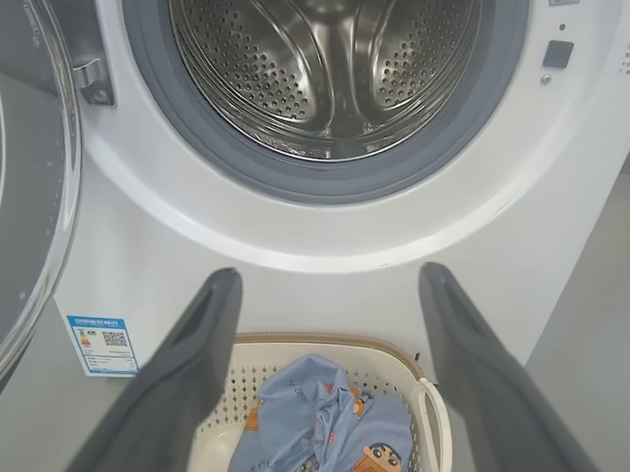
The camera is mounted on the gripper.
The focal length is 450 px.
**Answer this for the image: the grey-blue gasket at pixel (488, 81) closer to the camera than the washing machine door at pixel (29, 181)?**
No.

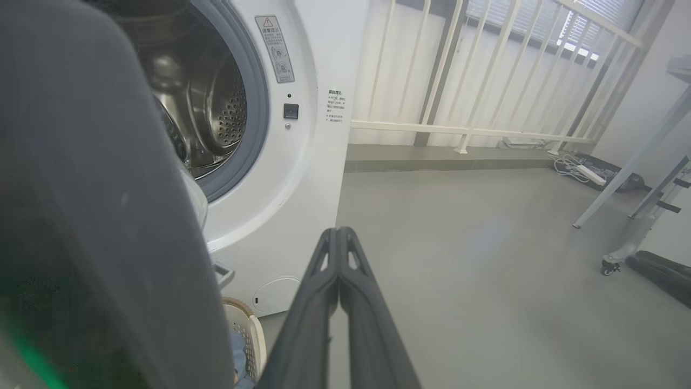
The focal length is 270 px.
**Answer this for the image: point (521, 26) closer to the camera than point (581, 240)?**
No.

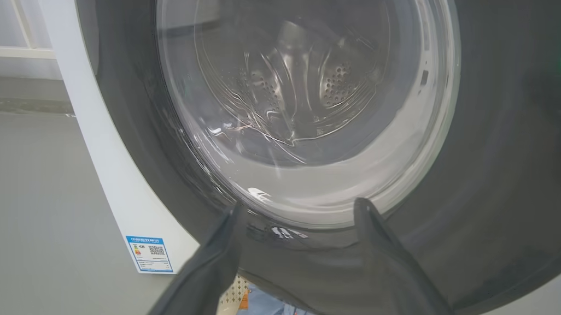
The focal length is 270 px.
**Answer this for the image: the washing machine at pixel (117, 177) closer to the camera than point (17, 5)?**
Yes.

